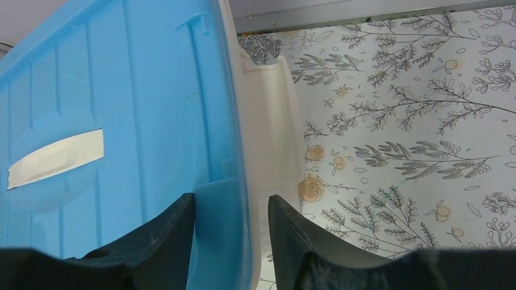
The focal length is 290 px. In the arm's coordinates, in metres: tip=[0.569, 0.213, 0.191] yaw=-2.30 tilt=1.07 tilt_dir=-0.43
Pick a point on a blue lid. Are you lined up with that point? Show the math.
Blue lid: pixel (118, 70)
Going straight down, the gripper lands at: (231, 200)
Offset right in the picture ≈ -0.080 m
Offset up in the picture ≈ 0.085 m
Picture right, in the arm's axes = (cos(yaw), sin(yaw)) = (cos(-2.30), sin(-2.30)) = (-0.666, -0.746)
Picture up, in the arm's axes = (-sin(yaw), cos(yaw)) = (0.746, -0.666)
Move = offset right * picture right + offset up * picture up = -0.080 * (-0.666, -0.746) + 0.085 * (0.746, -0.666) = (0.117, 0.003) m
New position = tip + move = (0.569, 0.213) + (0.117, 0.003) = (0.686, 0.216) m
Length of the move = sqrt(0.117^2 + 0.003^2) = 0.117 m
Lined up (within 0.02 m)? 0.117 >= 0.02, so no
